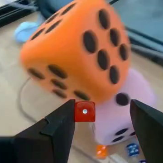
**How far is the orange die near <76, 52> in front of your fingers, counting only the direction they point (cm)?**
The orange die near <76, 52> is 0.7 cm ahead.

**What's the left-right and up-down distance between where the gripper is pointing and the orange die near <76, 52> (cm)?**
Adjust 2.1 cm to the left and 3.8 cm up.

